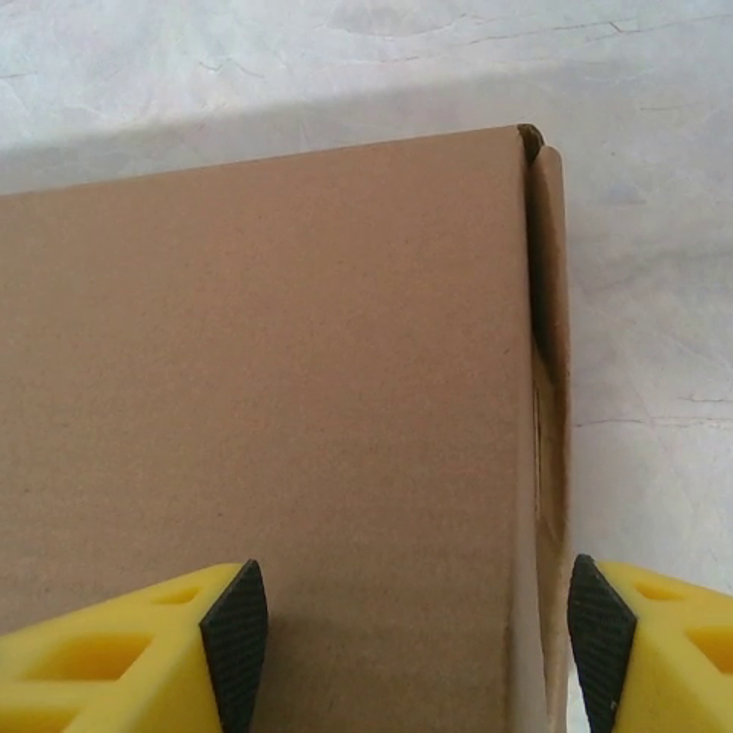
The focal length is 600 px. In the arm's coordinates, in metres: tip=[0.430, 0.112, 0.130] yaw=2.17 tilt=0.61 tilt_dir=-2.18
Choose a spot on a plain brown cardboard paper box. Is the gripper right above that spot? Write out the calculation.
Plain brown cardboard paper box: pixel (289, 362)
Spot straight below the gripper: (420, 590)
Offset right in the picture: about -0.032 m
Offset up in the picture: about 0.040 m
Picture right, in the arm's axes = (cos(yaw), sin(yaw)) = (cos(2.17), sin(2.17)) = (-0.564, 0.826)
Picture up, in the arm's axes = (-sin(yaw), cos(yaw)) = (-0.826, -0.564)
Move = offset right * picture right + offset up * picture up = -0.032 * (-0.564, 0.826) + 0.040 * (-0.826, -0.564) = (-0.015, -0.049) m
Target = tip + move = (0.430, 0.112) + (-0.015, -0.049) = (0.415, 0.063) m
Distance to move = sqrt((-0.015)^2 + (-0.049)^2) = 0.051 m
Lined up (within 0.02 m)? 0.051 >= 0.02, so no
